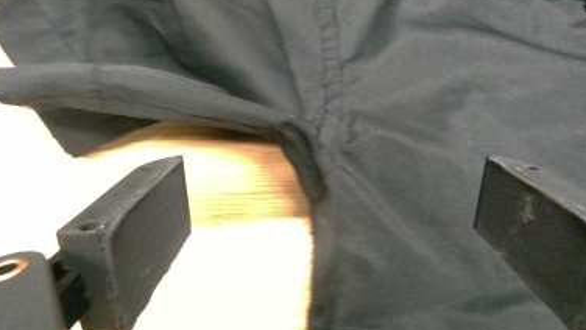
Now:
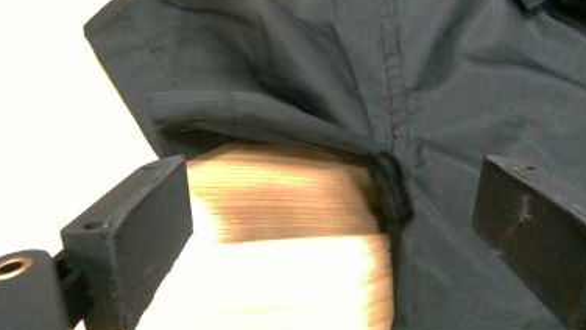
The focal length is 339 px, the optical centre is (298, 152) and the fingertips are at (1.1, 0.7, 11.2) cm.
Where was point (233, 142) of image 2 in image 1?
[145, 128]
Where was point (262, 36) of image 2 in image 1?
[171, 10]
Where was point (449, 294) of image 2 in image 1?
[382, 278]
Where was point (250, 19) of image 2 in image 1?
out of view
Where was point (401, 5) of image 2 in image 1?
out of view
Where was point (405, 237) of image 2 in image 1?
[322, 216]
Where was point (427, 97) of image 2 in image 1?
[364, 67]
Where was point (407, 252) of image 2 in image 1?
[324, 233]
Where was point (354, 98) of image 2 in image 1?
[281, 73]
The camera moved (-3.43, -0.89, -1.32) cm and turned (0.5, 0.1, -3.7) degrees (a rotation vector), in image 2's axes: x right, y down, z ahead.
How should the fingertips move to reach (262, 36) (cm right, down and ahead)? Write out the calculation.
In image 1: (171, 10)
Lens distortion: small
Corrected for the turn = (171, 10) rotated by (-0.5, -0.1, 3.7) degrees = (180, 5)
Disparity in x = 180 - 262 = -82 px
Pixels from centre = 180 - 298 = -118 px
Depth = (focal length * move right - pixels from centre * move ahead) / disparity = (339 * (-3.43) - (-118) * (-1.32)) / (-82) = (-1162.77 - 155.76) / (-82) = -1318.53 / (-82) = 16.1 cm
Right of the camera = (x - centre x) * depth / focal length = (262 - 298) * 16.1 / 339 = -1.7 cm
Down from the camera = (y - centre y) * depth / focal length = (36 - 152) * 16.1 / 339 = -5.5 cm
From the fingertips = (right, down, depth) - fingertips = (-1.7, -5.5, 16.1) - (1.1, 0.7, 11.2) = (-2.8, -6.2, 4.9) cm
Would closing now pinch that exact spot? no
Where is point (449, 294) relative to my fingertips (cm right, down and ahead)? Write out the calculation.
In image 1: (382, 278)
Lens distortion: small
Corrected for the turn = (382, 278) rotated by (-0.5, -0.1, 3.7) degrees = (373, 286)
Disparity in x = 373 - 449 = -76 px
Pixels from centre = 373 - 298 = 75 px
Depth = (focal length * move right - pixels from centre * move ahead) / disparity = (339 * (-3.43) - 75 * (-1.32)) / (-76) = (-1162.77 - (-99)) / (-76) = -1063.77 / (-76) = 14.0 cm
Right of the camera = (x - centre x) * depth / focal length = (449 - 298) * 14.0 / 339 = 6.2 cm
Down from the camera = (y - centre y) * depth / focal length = (294 - 152) * 14.0 / 339 = 5.9 cm
From the fingertips = (right, down, depth) - fingertips = (6.2, 5.9, 14.0) - (1.1, 0.7, 11.2) = (5.1, 5.2, 2.8) cm
Would closing now pinch that exact spot? no
